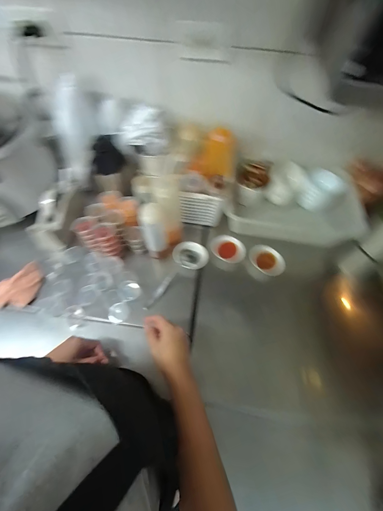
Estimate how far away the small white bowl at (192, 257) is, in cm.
67.5
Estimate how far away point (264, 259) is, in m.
0.656
